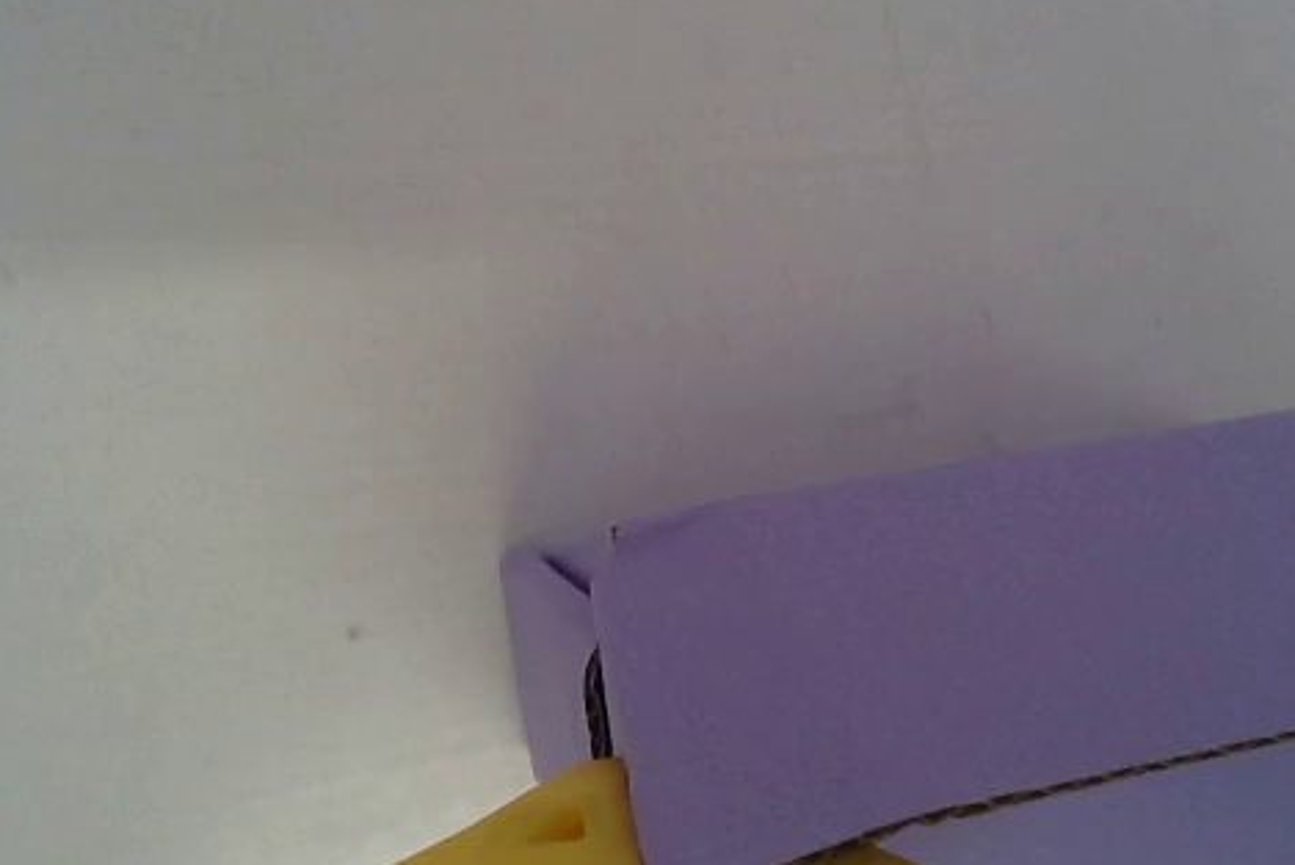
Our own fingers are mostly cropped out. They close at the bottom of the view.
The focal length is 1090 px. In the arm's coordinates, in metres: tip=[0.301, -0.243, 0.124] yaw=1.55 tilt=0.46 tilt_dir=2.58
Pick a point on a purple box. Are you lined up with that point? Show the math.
Purple box: at (940, 642)
Spot straight below the gripper: (530, 586)
Error right in the picture ≈ 0.020 m
Error up in the picture ≈ 0.018 m, after correcting for the viewing angle (in raw pixels, the point is below the landing spot)
Picture right, in the arm's axes = (cos(yaw), sin(yaw)) = (cos(1.55), sin(1.55)) = (0.021, 1.000)
Picture up, in the arm's axes = (-sin(yaw), cos(yaw)) = (-1.000, 0.021)
Move = error right × picture right + error up × picture up = 0.020 × (0.021, 1.000) + 0.018 × (-1.000, 0.021) = (-0.018, 0.020) m
New position = tip + move = (0.301, -0.243) + (-0.018, 0.020) = (0.283, -0.223) m
Length of the move = √((-0.018)² + 0.020²) = 0.027 m
Lined up (within 0.02 m)? 0.027 ≥ 0.02, so no
